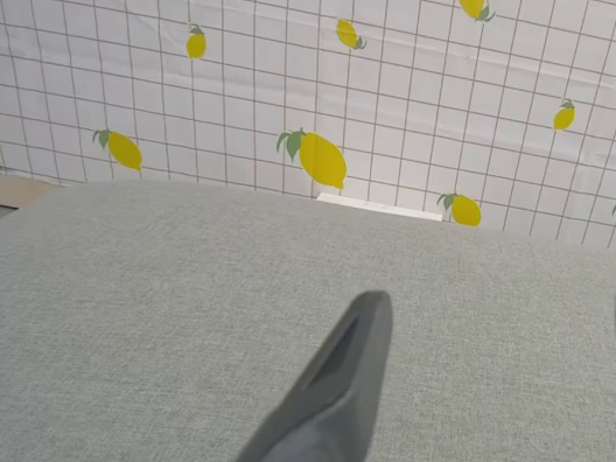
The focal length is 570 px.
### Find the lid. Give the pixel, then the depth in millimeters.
not in this picture

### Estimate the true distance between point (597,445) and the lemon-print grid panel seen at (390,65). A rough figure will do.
753 mm

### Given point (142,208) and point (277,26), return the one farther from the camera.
point (277,26)

